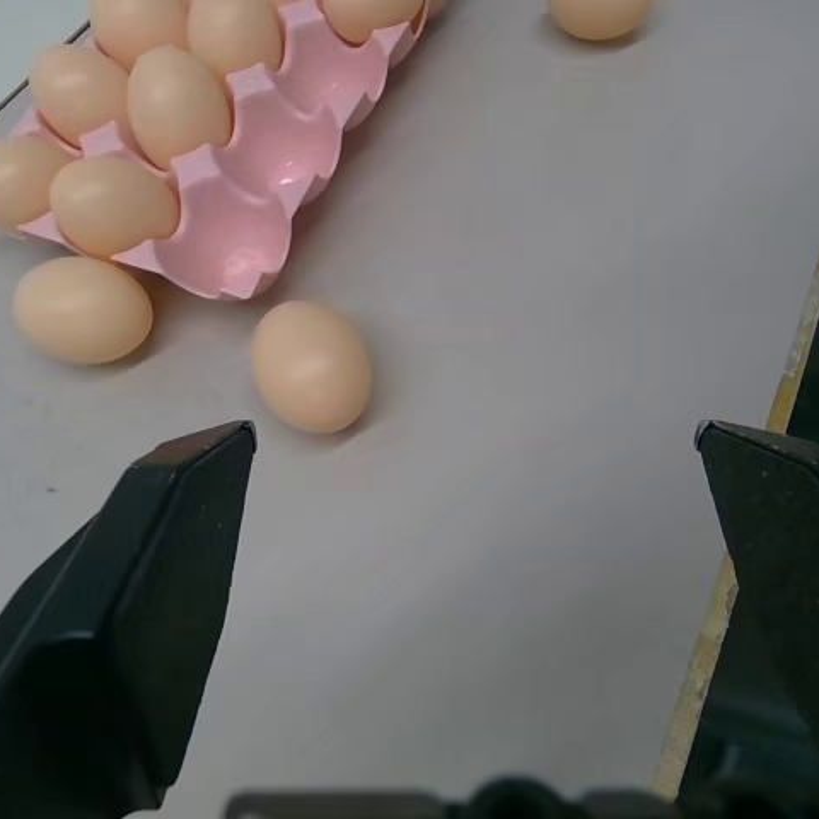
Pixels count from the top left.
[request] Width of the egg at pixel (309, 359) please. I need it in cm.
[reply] 3.8 centimetres
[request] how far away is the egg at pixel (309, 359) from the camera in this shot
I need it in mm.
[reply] 212 millimetres
